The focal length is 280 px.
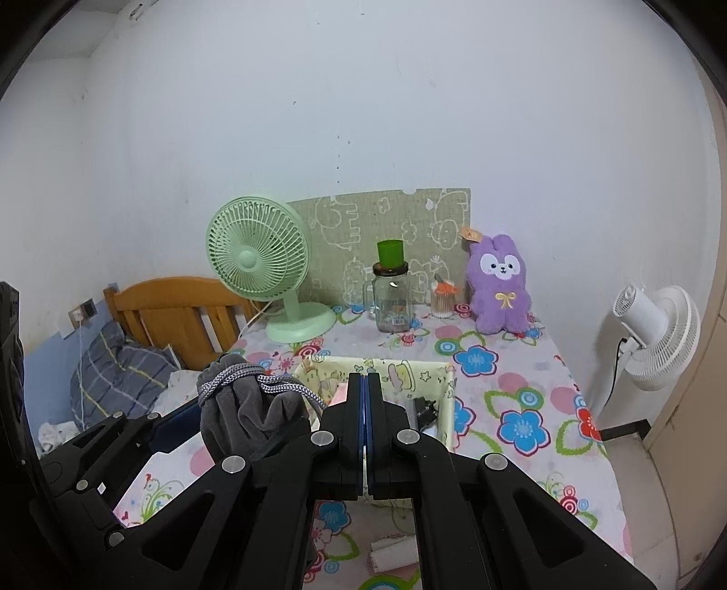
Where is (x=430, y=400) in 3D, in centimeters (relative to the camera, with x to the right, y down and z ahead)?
(9.0, 11.6, 34.5)

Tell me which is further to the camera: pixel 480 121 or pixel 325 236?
pixel 325 236

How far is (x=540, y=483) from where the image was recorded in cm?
23.6

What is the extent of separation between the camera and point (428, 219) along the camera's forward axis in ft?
1.993

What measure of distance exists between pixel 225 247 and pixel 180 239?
452 mm

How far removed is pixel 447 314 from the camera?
619 millimetres

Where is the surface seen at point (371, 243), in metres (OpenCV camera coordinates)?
(0.025, -0.163, 0.662)

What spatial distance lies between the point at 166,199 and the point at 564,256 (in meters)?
1.177

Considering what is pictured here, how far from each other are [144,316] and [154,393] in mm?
396

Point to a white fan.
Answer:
[654, 336]

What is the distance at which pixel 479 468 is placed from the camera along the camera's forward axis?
0.211 feet

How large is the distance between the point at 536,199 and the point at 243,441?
697 millimetres

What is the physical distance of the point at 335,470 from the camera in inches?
2.70

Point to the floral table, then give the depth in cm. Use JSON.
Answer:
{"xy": [523, 390], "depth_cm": 38.0}

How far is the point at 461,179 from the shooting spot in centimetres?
54.7

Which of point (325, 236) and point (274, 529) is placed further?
point (325, 236)

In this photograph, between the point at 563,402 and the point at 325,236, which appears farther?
the point at 325,236

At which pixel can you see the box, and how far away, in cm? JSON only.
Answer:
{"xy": [391, 370], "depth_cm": 34.6}

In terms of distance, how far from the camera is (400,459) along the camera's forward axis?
72mm

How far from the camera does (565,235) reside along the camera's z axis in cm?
53.9
